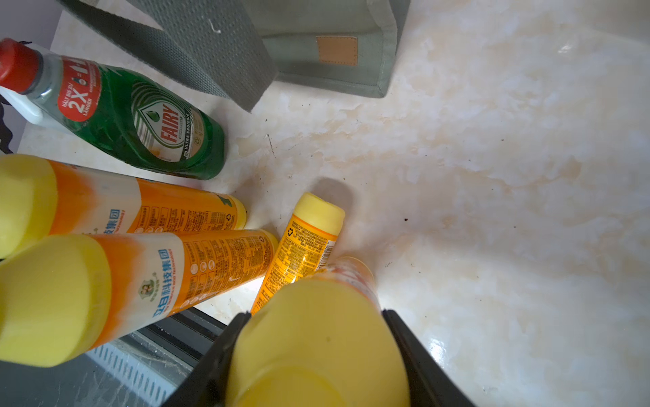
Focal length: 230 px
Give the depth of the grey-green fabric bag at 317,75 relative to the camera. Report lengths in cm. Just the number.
29.3

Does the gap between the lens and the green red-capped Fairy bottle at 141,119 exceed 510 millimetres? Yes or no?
No.

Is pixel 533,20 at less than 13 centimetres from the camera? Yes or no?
No.

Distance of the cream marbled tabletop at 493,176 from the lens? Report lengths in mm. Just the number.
230

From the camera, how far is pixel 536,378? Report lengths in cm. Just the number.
20.4

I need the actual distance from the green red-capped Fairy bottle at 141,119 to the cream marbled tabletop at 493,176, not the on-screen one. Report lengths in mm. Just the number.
353

